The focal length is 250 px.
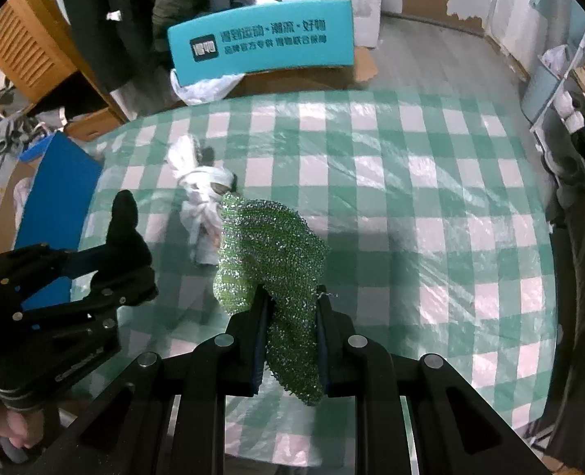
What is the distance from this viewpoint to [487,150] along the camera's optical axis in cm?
22.5

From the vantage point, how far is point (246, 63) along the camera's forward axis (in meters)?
0.39

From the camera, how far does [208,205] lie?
236 mm

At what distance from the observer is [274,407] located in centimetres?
18.5

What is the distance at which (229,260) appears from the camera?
0.432 ft

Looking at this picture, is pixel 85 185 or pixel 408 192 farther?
pixel 85 185

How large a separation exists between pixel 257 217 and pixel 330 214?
146 mm

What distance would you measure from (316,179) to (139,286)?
0.650 feet

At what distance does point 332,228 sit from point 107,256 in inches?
7.90

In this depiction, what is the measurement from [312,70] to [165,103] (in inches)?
22.66

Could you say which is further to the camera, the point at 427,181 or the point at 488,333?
the point at 427,181

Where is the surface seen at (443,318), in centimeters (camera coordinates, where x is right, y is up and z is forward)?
(14.2, -7.7, 19.8)

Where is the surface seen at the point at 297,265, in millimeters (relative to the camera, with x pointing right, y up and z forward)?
(2, -12, 107)

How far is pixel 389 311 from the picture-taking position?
8.34 inches

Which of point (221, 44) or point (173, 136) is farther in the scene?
point (221, 44)

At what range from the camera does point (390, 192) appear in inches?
9.69

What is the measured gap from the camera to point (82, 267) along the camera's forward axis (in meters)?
0.14

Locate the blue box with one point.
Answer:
(60,195)
